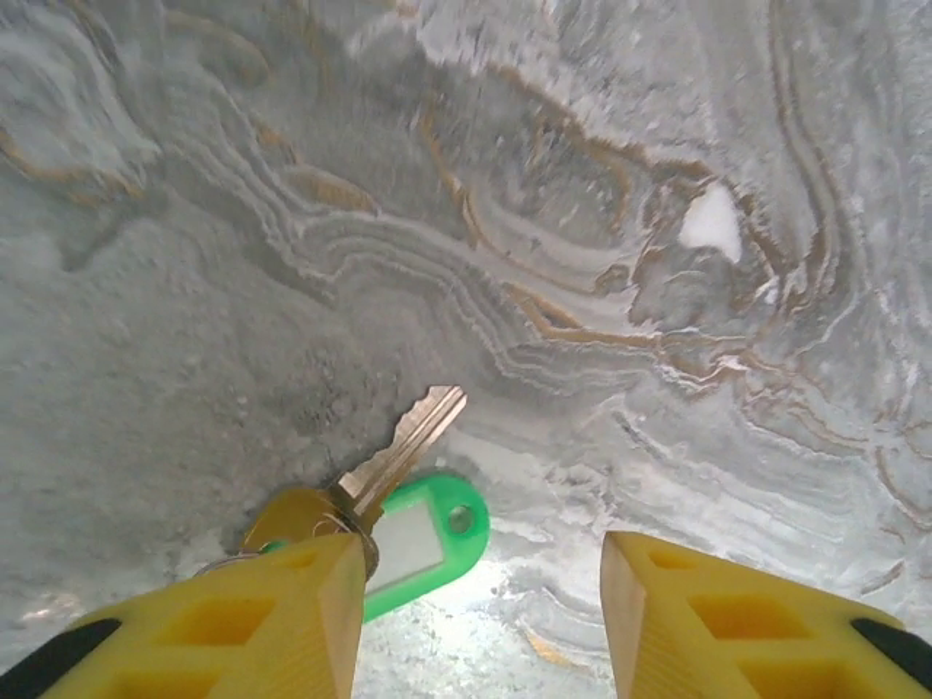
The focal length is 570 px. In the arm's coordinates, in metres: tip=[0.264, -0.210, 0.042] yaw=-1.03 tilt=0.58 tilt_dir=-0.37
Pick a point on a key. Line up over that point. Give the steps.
Key: pixel (412, 440)
Spot straight below the gripper: (423, 511)
Offset right in the picture ≈ -0.002 m
Offset up in the picture ≈ 0.015 m
Picture right, in the arm's axes = (cos(yaw), sin(yaw)) = (cos(-1.03), sin(-1.03)) = (0.515, -0.857)
Picture up, in the arm's axes = (-sin(yaw), cos(yaw)) = (0.857, 0.515)
Move = offset right × picture right + offset up × picture up = -0.002 × (0.515, -0.857) + 0.015 × (0.857, 0.515) = (0.012, 0.009) m
Target = tip + move = (0.264, -0.210) + (0.012, 0.009) = (0.276, -0.201) m
Length of the move = √(0.012² + 0.009²) = 0.015 m
Already lined up (within 0.02 m)? 0.015 < 0.02, so yes
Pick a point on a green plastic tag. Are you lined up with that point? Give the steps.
Green plastic tag: pixel (423, 532)
Spot straight below the gripper: (423, 511)
Offset right in the picture ≈ 0.000 m
Offset up in the picture ≈ -0.004 m
Picture right, in the arm's axes = (cos(yaw), sin(yaw)) = (cos(-1.03), sin(-1.03)) = (0.515, -0.857)
Picture up, in the arm's axes = (-sin(yaw), cos(yaw)) = (0.857, 0.515)
Move = offset right × picture right + offset up × picture up = 0.000 × (0.515, -0.857) + (-0.004) × (0.857, 0.515) = (-0.003, -0.002) m
Target = tip + move = (0.264, -0.210) + (-0.003, -0.002) = (0.261, -0.212) m
Length of the move = √((-0.003)² + (-0.002)²) = 0.004 m
Lined up (within 0.02 m)? 0.004 < 0.02, so yes
